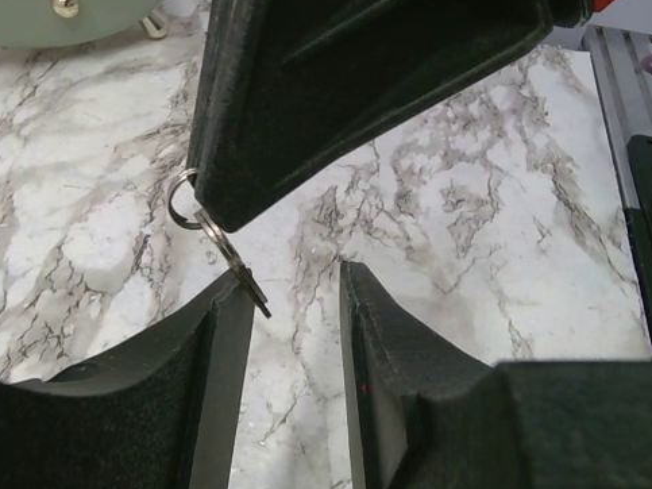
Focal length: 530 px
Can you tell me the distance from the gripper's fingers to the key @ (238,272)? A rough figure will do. 2 cm
